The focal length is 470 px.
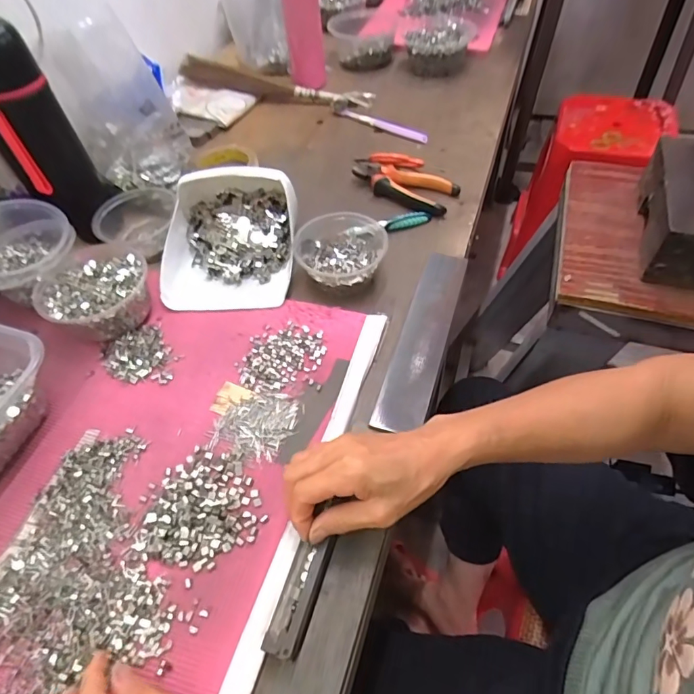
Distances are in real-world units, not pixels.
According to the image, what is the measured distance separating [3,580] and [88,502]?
0.079m

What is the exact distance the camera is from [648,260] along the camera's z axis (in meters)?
0.587

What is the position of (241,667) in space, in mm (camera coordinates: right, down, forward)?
(-74, 225, 332)

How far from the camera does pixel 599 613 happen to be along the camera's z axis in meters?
0.429

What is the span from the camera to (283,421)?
45.0 cm

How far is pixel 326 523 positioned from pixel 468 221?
0.443m

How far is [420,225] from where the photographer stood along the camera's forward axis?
61.9 centimetres

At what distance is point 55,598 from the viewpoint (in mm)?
367

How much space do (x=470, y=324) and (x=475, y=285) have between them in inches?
12.77

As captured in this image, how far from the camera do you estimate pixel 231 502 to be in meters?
0.404

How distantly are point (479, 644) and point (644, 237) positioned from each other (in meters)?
0.533

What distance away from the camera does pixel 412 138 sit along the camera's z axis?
2.462ft

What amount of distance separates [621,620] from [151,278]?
1.952 ft

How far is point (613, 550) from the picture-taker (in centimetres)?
50.6

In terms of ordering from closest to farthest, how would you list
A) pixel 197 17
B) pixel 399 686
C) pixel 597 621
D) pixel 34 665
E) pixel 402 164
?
1. pixel 34 665
2. pixel 597 621
3. pixel 399 686
4. pixel 402 164
5. pixel 197 17

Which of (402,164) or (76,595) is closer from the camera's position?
(76,595)

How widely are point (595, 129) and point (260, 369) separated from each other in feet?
3.903

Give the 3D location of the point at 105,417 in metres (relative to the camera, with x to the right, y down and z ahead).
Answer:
(-0.238, 0.069, 0.466)

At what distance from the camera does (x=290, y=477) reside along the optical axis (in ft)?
1.184

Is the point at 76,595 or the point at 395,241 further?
the point at 395,241

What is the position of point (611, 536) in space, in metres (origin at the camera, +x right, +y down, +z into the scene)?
(0.290, 0.207, 0.517)

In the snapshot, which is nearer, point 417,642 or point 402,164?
point 417,642

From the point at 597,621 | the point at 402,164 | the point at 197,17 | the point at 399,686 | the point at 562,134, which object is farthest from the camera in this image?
the point at 562,134
